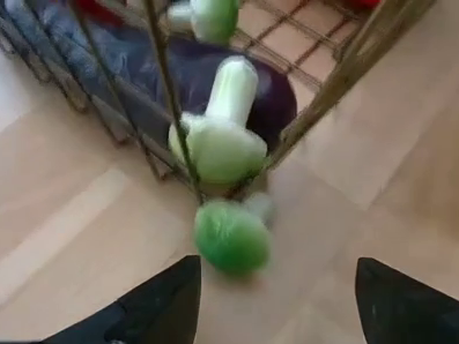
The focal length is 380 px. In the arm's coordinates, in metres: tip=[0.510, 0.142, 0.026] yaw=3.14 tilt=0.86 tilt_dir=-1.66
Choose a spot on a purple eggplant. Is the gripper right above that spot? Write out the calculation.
Purple eggplant: at (209, 80)
Where the gripper would land: (258, 301)
Gap right in the picture ~ -0.021 m
Gap up in the picture ~ 0.060 m
Picture right, in the arm's axes = (cos(yaw), sin(yaw)) = (cos(3.14), sin(3.14)) = (-1.000, 0.002)
Picture up, in the arm's axes = (-sin(yaw), cos(yaw)) = (-0.002, -1.000)
Move = gap right * picture right + gap up * picture up = -0.021 * (-1.000, 0.002) + 0.060 * (-0.002, -1.000) = (0.021, -0.060) m
Target = tip + move = (0.510, 0.142) + (0.021, -0.060) = (0.531, 0.082) m
Distance to move = sqrt(0.021**2 + (-0.060)**2) = 0.064 m
Lined up (within 0.02 m)? 0.064 >= 0.02, so no
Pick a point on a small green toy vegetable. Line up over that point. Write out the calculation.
Small green toy vegetable: at (234, 236)
Where the gripper would land: (258, 301)
Gap right in the picture ~ -0.011 m
Gap up in the picture ~ 0.014 m
Picture right, in the arm's axes = (cos(yaw), sin(yaw)) = (cos(3.14), sin(3.14)) = (-1.000, 0.002)
Picture up, in the arm's axes = (-sin(yaw), cos(yaw)) = (-0.002, -1.000)
Move = gap right * picture right + gap up * picture up = -0.011 * (-1.000, 0.002) + 0.014 * (-0.002, -1.000) = (0.011, -0.014) m
Target = tip + move = (0.510, 0.142) + (0.011, -0.014) = (0.521, 0.128) m
Distance to move = sqrt(0.011**2 + (-0.014)**2) = 0.018 m
Lined up to begin with (within 0.02 m)? 0.018 < 0.02, so yes
